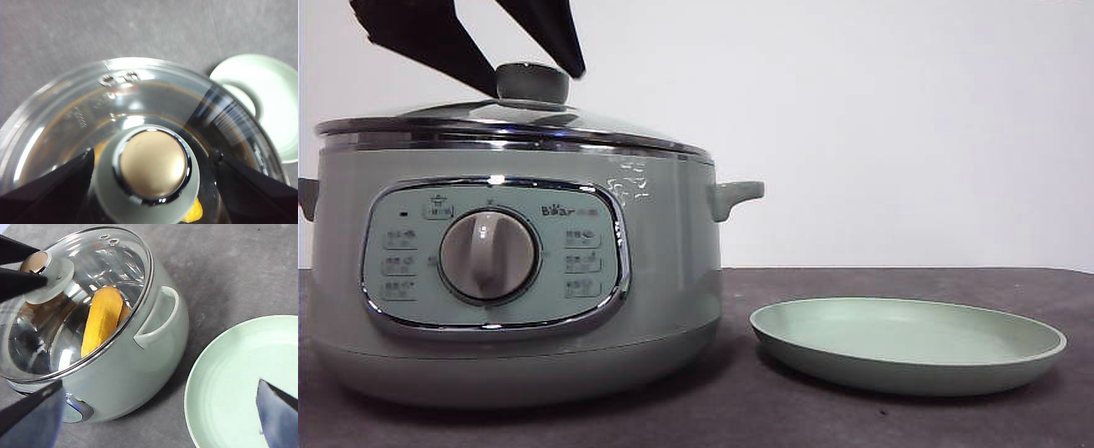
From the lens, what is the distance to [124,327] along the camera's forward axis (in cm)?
34.0

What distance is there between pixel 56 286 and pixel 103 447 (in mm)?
216

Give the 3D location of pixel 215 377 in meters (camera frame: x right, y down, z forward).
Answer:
(0.083, 0.051, 0.408)

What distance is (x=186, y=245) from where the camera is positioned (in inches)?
23.01

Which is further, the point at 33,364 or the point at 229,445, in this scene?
the point at 33,364

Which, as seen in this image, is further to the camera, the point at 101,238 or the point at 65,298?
the point at 65,298

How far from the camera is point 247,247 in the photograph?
51.2cm

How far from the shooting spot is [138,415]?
43.8 cm

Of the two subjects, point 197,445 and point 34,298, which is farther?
point 34,298

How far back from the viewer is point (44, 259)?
37.1 centimetres

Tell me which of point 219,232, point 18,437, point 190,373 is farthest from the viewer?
point 219,232

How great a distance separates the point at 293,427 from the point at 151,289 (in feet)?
0.898

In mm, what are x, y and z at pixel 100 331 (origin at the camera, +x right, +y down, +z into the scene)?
(-64, -5, 435)

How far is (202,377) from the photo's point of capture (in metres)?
0.406

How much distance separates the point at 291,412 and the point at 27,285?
31.9 centimetres

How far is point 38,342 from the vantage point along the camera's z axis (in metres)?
0.489

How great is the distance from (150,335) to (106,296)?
6.22 inches

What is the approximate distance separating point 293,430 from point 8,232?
1.073 meters

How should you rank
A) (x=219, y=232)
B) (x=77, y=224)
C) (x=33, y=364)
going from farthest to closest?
(x=77, y=224) > (x=219, y=232) > (x=33, y=364)

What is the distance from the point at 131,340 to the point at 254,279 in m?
0.231

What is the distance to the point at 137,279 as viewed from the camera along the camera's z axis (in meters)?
0.483

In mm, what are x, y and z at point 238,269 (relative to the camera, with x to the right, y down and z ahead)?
(138, -102, 496)

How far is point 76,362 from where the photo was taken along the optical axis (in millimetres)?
335
